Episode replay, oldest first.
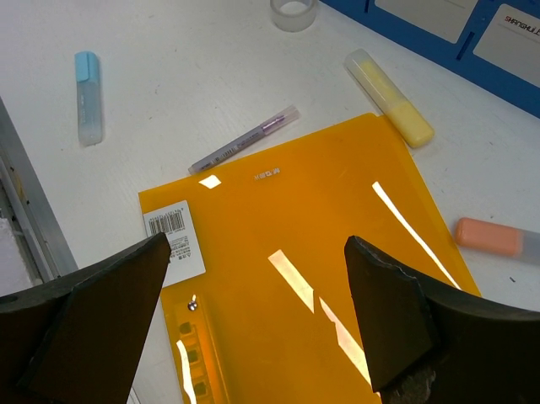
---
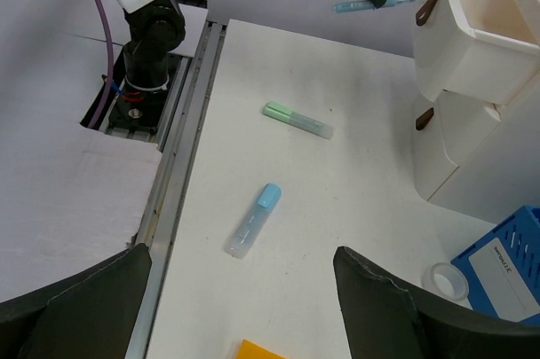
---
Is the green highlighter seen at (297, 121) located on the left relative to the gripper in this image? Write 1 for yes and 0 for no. 0
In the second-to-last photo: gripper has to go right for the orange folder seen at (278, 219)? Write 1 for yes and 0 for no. 1
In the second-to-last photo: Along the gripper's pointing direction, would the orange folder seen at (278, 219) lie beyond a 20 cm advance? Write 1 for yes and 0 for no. 0
